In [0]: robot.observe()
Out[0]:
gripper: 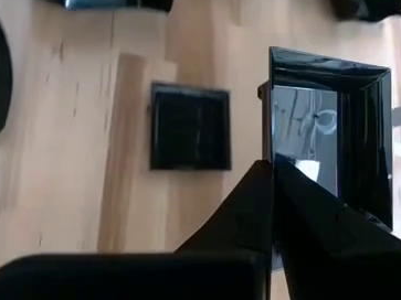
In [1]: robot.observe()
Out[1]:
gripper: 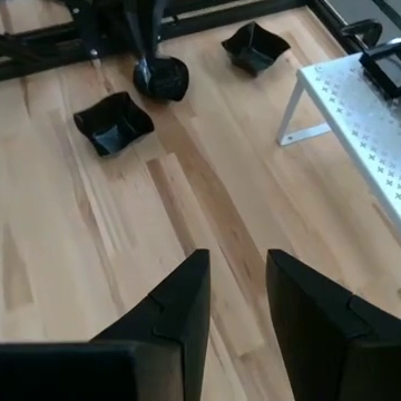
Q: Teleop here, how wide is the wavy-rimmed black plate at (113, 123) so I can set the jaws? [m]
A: 0.084 meters
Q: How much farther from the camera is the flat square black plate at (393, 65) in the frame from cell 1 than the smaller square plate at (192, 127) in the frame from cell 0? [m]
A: 0.133 meters
